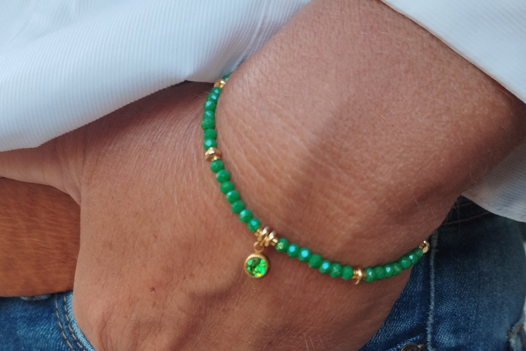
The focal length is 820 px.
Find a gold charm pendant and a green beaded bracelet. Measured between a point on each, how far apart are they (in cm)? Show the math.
Gold charm pendant: pixel (257, 256), depth ≈ 22.2 cm
Green beaded bracelet: pixel (268, 235), depth ≈ 22.0 cm
Offset across the image ≈ 0.6 cm
Depth offset = 22.2 − 22.0 = 0.2 cm
Straight-line distance = √(offset across the image² + depth offset²) = √(0.6² + 0.2²) = 0.6 cm
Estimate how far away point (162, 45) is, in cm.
22.4
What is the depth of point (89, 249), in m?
0.250
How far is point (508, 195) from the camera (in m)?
0.248
